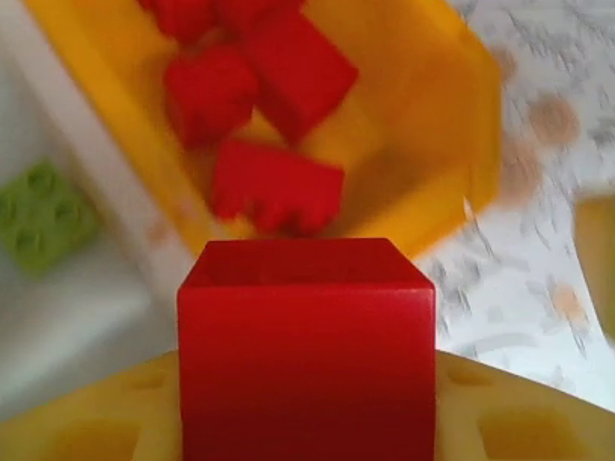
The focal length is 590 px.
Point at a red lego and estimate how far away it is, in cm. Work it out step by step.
Position in the image: (308, 368)
Opposite edges: (180, 382), (434, 382)
Size in pixels = 434 - 180 = 254 px
True size ≈ 3.0 cm
Depth = focal length × true size / size in pixels = 590 × 3.0 / 254 = 7.0 cm
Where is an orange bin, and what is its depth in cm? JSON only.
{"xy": [415, 133], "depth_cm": 24.7}
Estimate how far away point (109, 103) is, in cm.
16.8
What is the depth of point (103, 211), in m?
0.197
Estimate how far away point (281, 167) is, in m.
0.220
